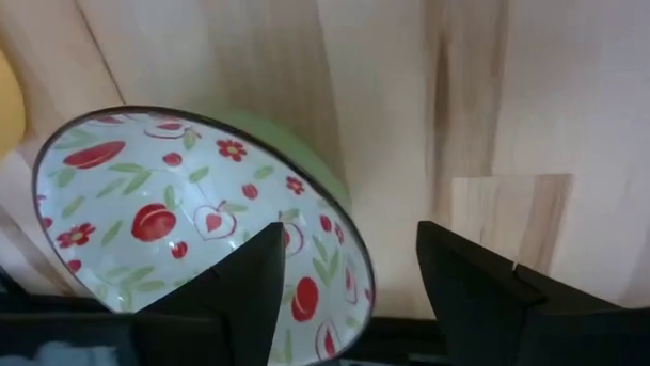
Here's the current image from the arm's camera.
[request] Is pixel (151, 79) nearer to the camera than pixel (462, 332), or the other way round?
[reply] Pixel (462, 332).
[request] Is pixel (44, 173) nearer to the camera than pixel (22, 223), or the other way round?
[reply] Pixel (44, 173).
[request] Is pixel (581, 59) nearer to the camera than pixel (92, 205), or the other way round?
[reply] Pixel (581, 59).
